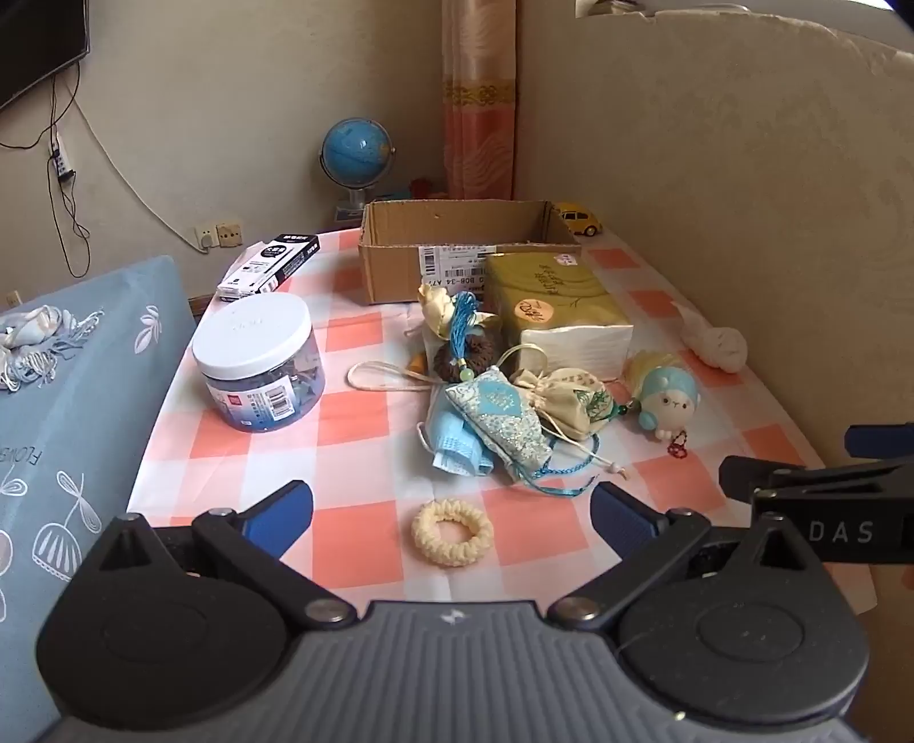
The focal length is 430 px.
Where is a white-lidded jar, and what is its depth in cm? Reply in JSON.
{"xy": [255, 352], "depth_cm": 27.8}
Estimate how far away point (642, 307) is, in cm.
44.0
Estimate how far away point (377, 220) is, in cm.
50.2
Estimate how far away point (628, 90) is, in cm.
46.9
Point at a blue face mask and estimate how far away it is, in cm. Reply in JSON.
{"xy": [449, 437], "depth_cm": 26.2}
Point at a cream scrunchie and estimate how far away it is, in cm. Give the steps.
Position in the image: (445, 553)
Edge pixels: (417, 514), (486, 552)
Apparent size = sqrt((486 - 417)**2 + (552 - 514)**2) = 79 px
Real size ~ 4.5 cm
Depth = focal length * real size / apparent size = 430 * 4.5 / 79 = 24.5 cm
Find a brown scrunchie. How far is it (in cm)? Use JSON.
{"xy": [480, 349], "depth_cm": 32.8}
